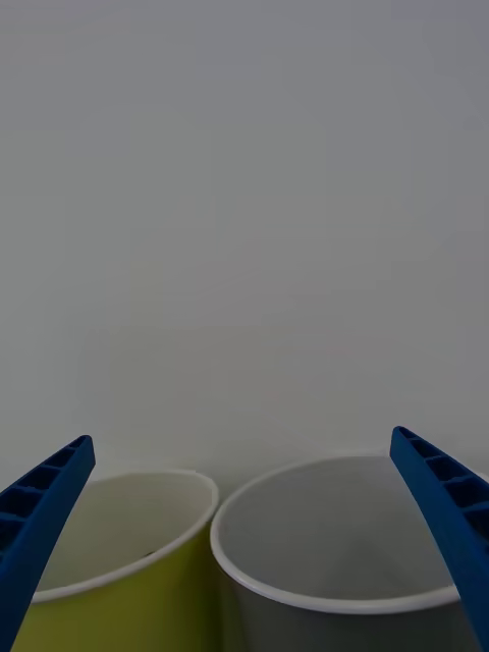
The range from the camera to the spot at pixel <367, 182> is 0.339 m.
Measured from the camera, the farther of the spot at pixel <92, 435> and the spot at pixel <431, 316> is the spot at pixel <92, 435>.
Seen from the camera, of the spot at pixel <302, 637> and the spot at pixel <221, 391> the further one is the spot at pixel <221, 391>.
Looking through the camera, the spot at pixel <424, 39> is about 0.320 m away.
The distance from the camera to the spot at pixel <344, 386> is 0.359 m.
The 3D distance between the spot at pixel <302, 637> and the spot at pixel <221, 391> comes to 0.208 m.
